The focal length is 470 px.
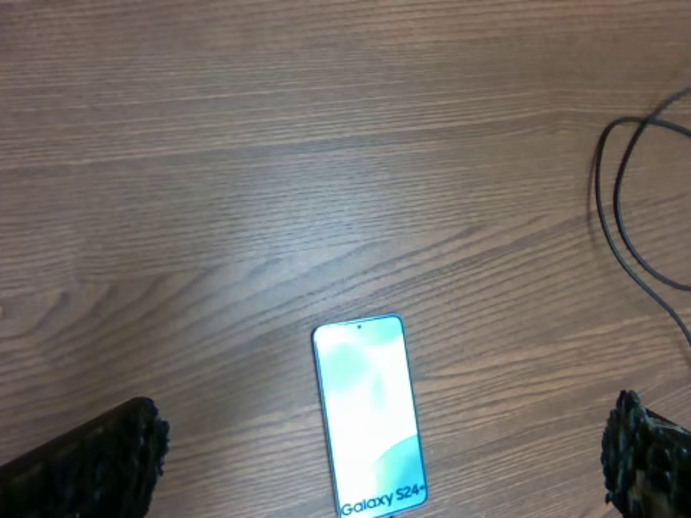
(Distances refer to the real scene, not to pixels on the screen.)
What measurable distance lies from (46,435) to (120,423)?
0.310 metres

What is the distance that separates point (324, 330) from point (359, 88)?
0.694 feet

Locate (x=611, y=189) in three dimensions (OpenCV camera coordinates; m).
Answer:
(0.277, -0.073, 0.461)

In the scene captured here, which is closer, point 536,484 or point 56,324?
point 56,324

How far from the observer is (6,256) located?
0.343 meters

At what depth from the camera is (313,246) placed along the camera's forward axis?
0.388m

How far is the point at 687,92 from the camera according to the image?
0.498m

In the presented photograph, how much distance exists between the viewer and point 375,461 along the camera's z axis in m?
0.374

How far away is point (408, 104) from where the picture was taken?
16.56 inches

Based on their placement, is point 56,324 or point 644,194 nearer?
point 56,324

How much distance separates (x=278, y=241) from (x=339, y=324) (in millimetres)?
83

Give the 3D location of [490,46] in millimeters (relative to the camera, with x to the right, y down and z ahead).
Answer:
(142, -209, 446)

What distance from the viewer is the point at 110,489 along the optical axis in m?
0.087

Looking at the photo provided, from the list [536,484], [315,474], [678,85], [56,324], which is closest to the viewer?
[56,324]

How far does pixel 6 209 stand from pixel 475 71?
1.311ft

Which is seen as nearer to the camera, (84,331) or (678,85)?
(84,331)

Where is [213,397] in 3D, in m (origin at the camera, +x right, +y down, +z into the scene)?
(-0.098, 0.104, 0.361)

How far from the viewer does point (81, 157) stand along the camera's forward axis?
359 millimetres

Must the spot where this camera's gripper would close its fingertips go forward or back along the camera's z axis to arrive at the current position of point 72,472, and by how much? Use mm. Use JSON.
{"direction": "back", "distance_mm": 18}

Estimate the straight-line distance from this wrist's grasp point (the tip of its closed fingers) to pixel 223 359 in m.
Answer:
0.291

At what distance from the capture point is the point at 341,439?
37.1 cm

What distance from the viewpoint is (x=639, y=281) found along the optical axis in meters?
0.455

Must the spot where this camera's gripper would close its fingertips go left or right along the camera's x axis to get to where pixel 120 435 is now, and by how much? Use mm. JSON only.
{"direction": "left", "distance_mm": 49}

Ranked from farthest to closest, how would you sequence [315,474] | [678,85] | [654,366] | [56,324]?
[678,85] > [654,366] > [315,474] > [56,324]

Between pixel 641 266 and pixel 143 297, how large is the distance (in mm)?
469

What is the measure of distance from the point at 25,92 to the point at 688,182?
628 millimetres

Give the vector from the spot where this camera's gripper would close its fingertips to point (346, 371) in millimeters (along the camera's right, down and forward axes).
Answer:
(-7, 57, 282)
